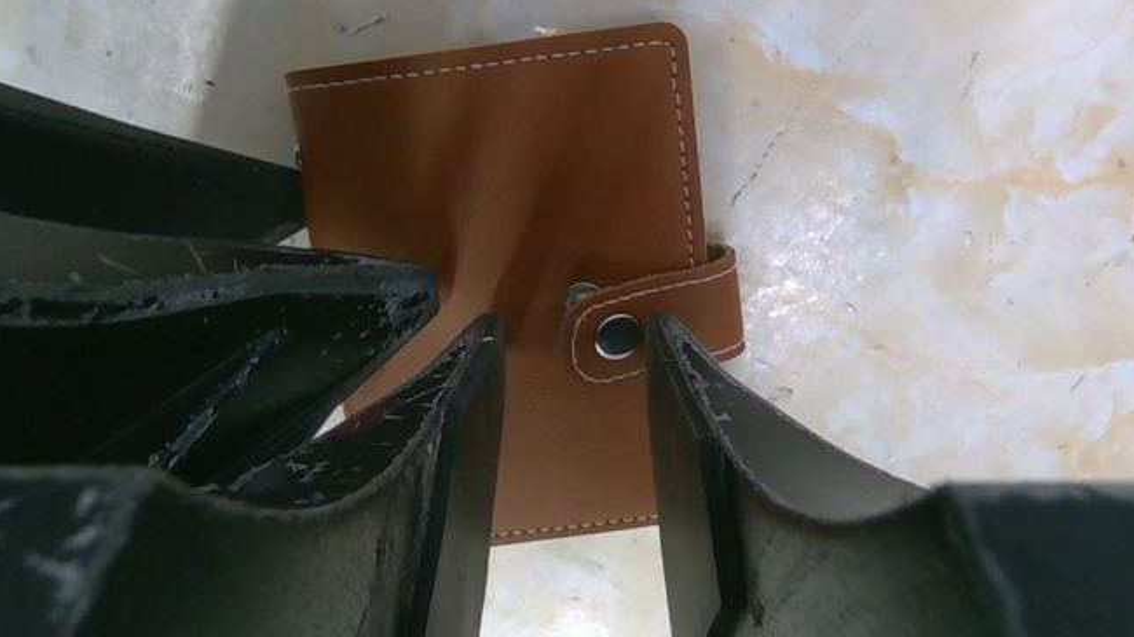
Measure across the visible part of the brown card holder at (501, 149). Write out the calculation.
Physical span ~ 10.2 cm
Edges: (493, 45), (564, 536)
Apparent span = sqrt((564 - 493)**2 + (536 - 45)**2) = 496 px
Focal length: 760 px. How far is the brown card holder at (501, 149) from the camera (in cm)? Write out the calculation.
Depth = focal length * physical span / apparent span = 760 * 10.2 / 496 = 15.6 cm
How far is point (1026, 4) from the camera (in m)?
0.149
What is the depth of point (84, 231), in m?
0.086
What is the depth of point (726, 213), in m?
0.161
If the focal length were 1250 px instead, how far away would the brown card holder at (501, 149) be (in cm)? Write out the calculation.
Depth = focal length * physical span / apparent span = 1250 * 10.2 / 496 = 25.7 cm
